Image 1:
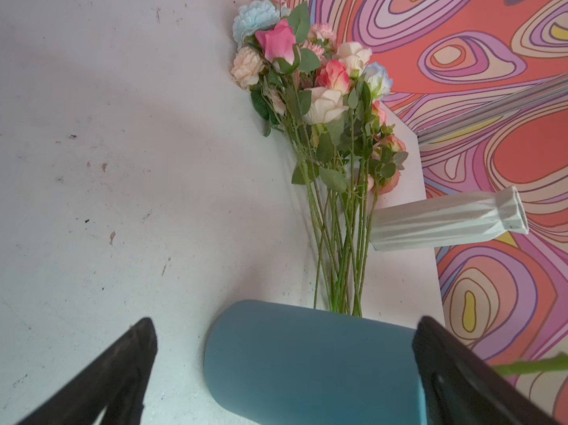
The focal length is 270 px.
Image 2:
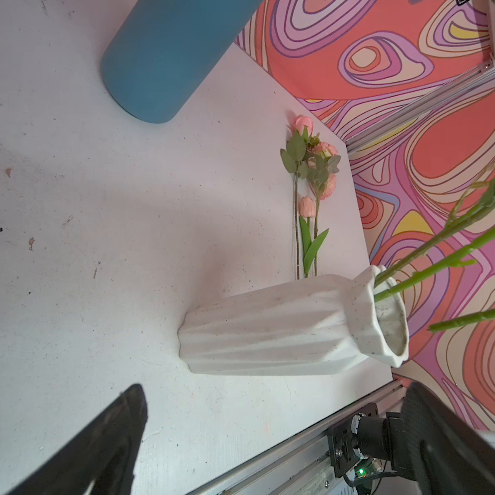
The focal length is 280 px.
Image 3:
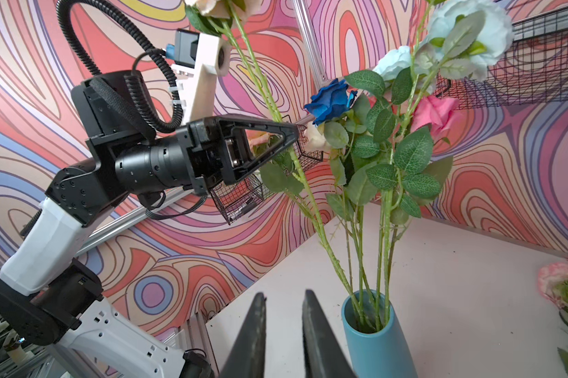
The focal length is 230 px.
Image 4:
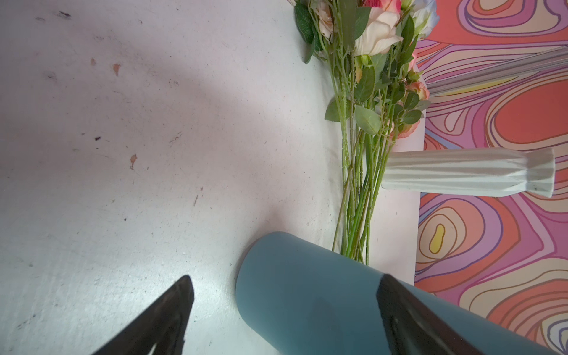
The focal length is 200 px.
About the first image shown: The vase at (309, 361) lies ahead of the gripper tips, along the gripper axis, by 5.9 centimeters.
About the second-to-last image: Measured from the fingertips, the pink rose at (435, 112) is 25.9 centimeters away.
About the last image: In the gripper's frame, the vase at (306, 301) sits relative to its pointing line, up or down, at 6.0 centimeters down.
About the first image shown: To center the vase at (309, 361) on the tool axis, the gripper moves 1.9 centimeters right and 11.4 centimeters down.
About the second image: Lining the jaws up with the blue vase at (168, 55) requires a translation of 11.2 centimeters left and 12.1 centimeters up.
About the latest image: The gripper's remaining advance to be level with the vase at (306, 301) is 3.1 centimeters.
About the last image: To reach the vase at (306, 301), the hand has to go right.
